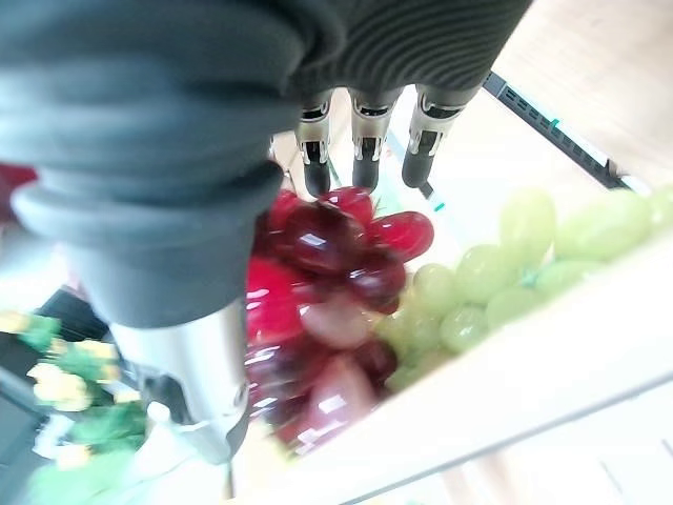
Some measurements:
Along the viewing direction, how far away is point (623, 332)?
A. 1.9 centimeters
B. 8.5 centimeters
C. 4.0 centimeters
B. 8.5 centimeters
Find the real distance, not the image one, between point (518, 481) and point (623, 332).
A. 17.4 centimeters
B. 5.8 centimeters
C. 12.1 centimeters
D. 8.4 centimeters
C. 12.1 centimeters
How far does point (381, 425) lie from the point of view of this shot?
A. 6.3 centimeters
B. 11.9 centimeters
B. 11.9 centimeters
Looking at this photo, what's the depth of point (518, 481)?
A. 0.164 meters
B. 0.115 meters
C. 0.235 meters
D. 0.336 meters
A. 0.164 meters
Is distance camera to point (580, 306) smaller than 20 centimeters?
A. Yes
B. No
A. Yes
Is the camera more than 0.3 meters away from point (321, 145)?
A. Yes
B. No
B. No
